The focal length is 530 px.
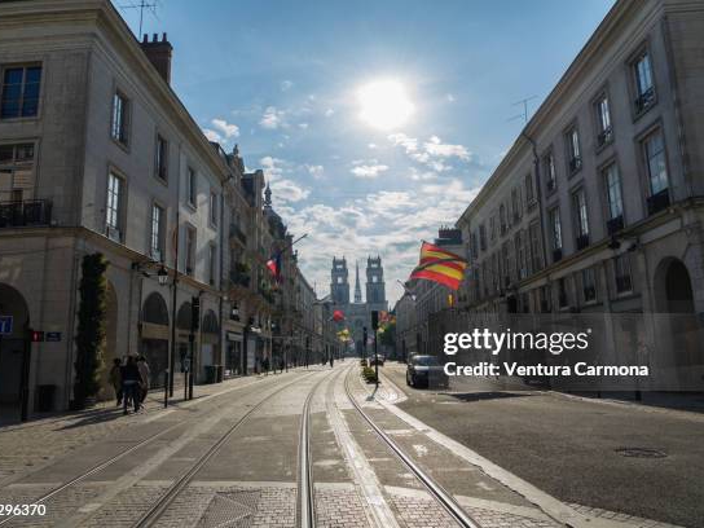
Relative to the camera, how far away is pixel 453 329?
5006 cm

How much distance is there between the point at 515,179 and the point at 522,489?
3633cm

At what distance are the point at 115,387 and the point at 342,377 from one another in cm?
2250

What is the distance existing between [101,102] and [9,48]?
375 centimetres

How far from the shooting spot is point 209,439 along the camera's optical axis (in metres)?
11.0

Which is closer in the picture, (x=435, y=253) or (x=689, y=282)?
(x=689, y=282)

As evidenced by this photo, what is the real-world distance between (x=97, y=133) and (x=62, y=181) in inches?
96.6

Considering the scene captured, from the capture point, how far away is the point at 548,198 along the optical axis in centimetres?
3307

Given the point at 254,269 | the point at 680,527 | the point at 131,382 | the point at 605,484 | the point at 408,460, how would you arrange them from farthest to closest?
1. the point at 254,269
2. the point at 131,382
3. the point at 408,460
4. the point at 605,484
5. the point at 680,527

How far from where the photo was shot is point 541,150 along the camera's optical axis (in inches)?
1336

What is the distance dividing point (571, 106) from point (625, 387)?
15.5 m

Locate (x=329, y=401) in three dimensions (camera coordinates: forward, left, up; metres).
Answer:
(19.32, 0.83, -5.07)

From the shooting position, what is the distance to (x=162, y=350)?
2620 cm

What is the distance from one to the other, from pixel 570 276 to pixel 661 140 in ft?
35.6

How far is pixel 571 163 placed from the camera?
29.6 m

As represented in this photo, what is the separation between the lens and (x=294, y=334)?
76274 mm

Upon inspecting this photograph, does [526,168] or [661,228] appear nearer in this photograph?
[661,228]

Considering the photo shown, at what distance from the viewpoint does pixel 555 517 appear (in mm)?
5381

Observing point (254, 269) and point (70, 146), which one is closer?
point (70, 146)

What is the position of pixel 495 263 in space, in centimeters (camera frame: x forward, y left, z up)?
(4628, -1264, 5)

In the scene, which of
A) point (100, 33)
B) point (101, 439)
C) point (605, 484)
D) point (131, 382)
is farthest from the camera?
point (100, 33)

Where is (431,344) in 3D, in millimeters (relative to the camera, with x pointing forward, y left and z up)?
(59349, -9017, -9158)

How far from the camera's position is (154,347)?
25283 mm
